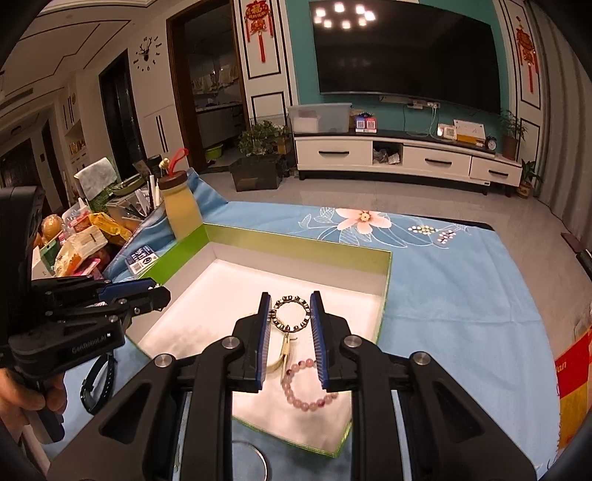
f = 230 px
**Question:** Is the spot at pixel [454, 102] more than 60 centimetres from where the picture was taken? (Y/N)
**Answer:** Y

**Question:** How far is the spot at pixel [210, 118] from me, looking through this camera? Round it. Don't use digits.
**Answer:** two hundred seventy-seven centimetres

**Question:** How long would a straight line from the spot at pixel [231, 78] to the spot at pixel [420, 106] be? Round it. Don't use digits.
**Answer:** three hundred seventeen centimetres

